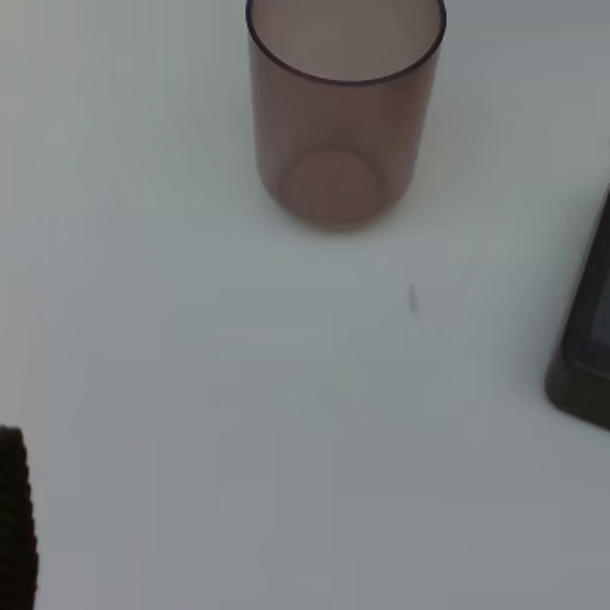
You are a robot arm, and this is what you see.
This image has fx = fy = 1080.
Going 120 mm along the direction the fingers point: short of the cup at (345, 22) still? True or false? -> True
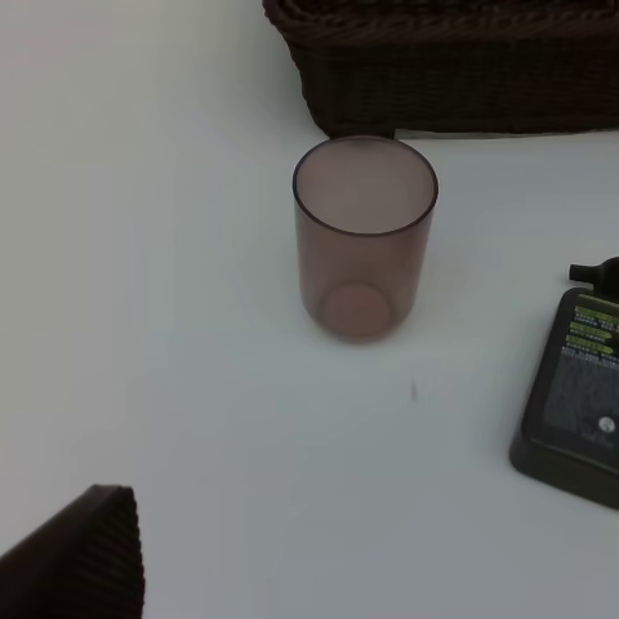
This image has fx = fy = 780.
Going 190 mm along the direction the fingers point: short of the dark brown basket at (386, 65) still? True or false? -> True
